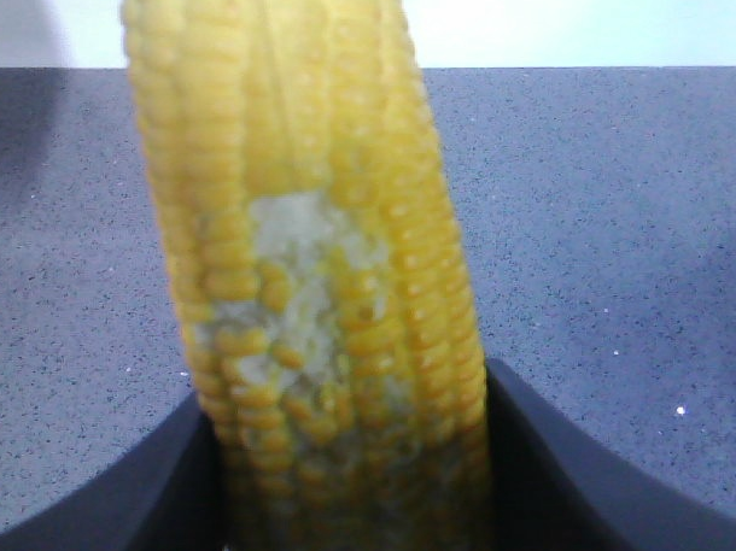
[request] Which has the larger distance to the camera, the spot at column 364, row 359 or the spot at column 502, row 214?
[reply] The spot at column 502, row 214.
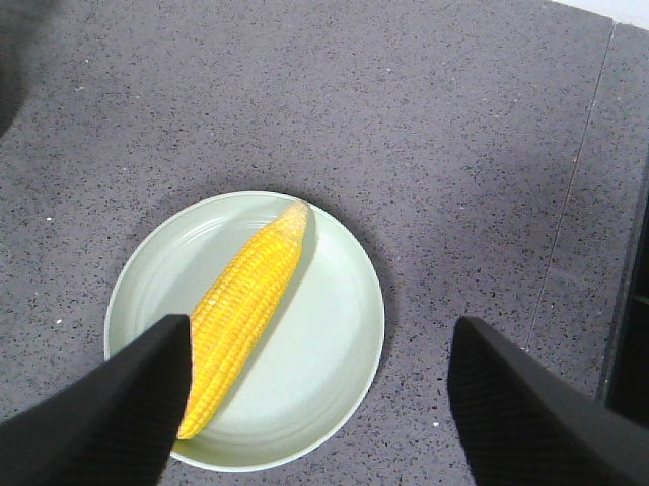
[request] Which has the larger distance to the camera, the spot at column 358, row 75 or the spot at column 243, row 461?
[reply] The spot at column 358, row 75.
